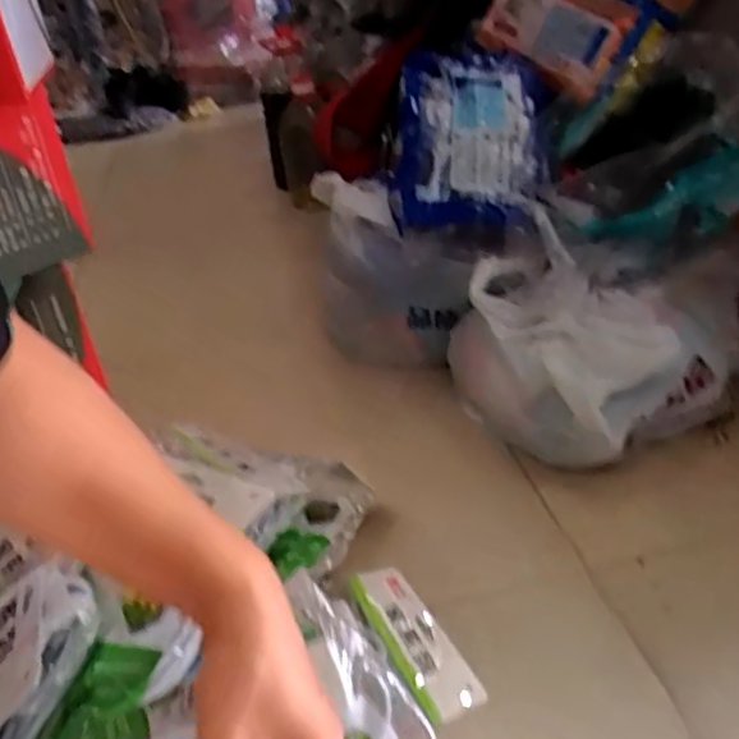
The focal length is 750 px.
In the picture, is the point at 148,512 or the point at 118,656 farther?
the point at 118,656

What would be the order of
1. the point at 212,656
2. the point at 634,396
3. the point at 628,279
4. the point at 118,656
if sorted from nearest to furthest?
the point at 212,656
the point at 118,656
the point at 634,396
the point at 628,279

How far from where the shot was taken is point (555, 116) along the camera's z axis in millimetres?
848

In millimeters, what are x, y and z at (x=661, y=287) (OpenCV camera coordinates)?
(321, -90, 822)

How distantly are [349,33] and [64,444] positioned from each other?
1613 mm

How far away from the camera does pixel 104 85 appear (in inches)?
93.46

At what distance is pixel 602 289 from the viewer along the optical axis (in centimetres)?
83.9

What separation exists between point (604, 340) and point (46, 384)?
1.865 feet

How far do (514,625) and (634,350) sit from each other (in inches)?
11.43

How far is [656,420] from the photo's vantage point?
801mm

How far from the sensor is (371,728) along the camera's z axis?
528 mm

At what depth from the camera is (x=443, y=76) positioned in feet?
2.94

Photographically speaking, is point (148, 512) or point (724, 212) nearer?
point (148, 512)

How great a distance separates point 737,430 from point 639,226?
253 millimetres

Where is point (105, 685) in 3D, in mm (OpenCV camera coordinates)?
(-171, 205, 487)

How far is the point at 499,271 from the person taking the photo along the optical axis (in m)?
0.87

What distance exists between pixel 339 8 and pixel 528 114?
1.17 metres

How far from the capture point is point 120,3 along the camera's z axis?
239.5 cm

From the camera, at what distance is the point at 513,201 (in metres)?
0.85

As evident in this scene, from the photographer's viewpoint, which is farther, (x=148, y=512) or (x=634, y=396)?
(x=634, y=396)

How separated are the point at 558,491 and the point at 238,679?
529 millimetres

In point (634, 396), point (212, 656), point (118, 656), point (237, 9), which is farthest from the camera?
point (237, 9)

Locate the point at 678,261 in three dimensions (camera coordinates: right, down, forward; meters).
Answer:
(0.347, -0.121, 0.843)
